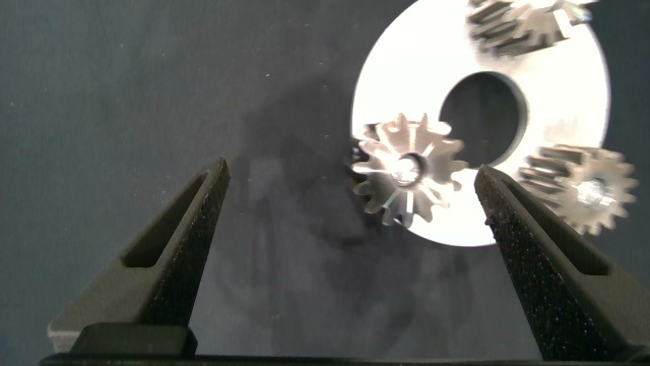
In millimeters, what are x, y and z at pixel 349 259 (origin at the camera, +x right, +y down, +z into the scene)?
(14, 44, 187)

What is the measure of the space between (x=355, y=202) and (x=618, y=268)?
116mm

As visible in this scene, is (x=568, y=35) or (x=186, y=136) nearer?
(x=568, y=35)

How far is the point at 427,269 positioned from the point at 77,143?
0.197 m

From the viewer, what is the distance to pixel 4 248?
16.8 centimetres

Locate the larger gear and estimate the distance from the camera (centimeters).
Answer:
(408, 175), 14.8 centimeters

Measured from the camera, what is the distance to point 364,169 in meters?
0.148

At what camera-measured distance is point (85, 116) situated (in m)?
0.159

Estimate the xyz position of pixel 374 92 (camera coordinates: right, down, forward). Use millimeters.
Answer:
(24, -45, 163)

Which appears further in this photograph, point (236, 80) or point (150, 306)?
point (236, 80)

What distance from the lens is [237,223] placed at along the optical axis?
0.579ft

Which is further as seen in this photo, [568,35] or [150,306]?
[568,35]

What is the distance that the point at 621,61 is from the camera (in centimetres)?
18.0

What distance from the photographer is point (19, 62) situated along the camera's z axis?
5.99 inches

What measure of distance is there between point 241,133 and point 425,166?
91 mm

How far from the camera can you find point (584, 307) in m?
0.070

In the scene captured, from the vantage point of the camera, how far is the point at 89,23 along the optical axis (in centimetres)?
15.2

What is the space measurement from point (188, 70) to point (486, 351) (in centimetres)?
23.7
